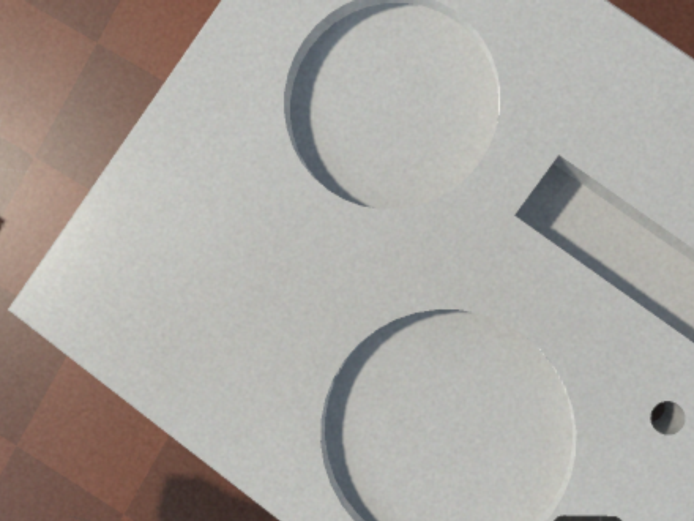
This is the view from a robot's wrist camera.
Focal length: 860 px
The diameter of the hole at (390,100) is 4.0 cm.
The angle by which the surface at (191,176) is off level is 0 deg.
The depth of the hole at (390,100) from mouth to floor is 0.6 cm.
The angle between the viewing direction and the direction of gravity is 8 deg.
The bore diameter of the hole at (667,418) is 0.6 cm.
